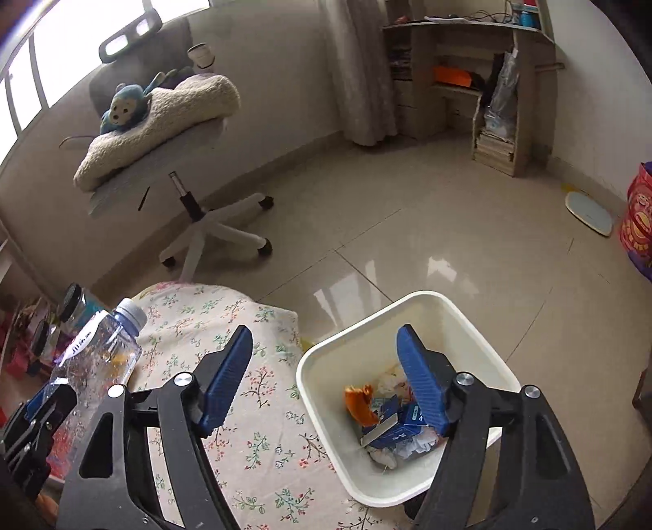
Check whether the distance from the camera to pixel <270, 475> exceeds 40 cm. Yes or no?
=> no
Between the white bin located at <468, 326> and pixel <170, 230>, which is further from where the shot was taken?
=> I think pixel <170, 230>.
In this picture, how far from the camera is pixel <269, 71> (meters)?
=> Roughly 0.977 m from the viewpoint.
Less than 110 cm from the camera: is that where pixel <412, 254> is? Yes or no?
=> yes
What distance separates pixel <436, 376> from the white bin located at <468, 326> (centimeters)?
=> roughly 24.1 cm
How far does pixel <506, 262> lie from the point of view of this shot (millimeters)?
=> 610 mm.
